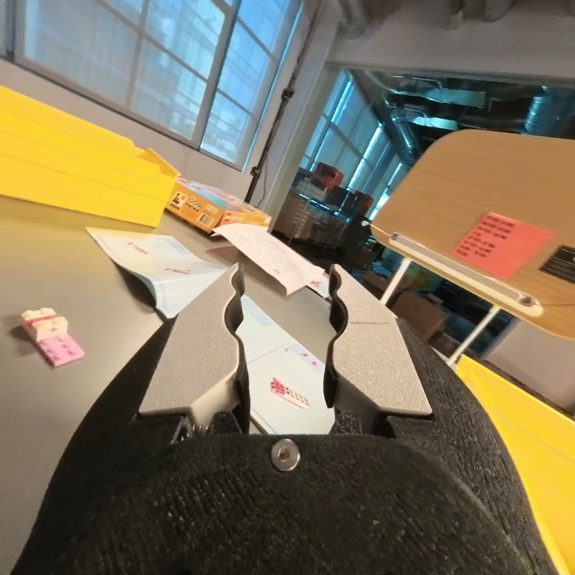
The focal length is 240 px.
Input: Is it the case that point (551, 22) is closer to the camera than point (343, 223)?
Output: Yes.
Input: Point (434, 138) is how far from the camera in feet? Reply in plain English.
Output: Point (434, 138) sits about 14.5 feet away.
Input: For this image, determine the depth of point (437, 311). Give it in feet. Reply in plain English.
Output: I'd estimate 8.2 feet.
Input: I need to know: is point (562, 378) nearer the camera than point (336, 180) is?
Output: Yes.
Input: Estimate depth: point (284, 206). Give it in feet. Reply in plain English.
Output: Maybe 13.1 feet.
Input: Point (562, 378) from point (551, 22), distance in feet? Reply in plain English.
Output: I'd say 11.3 feet.
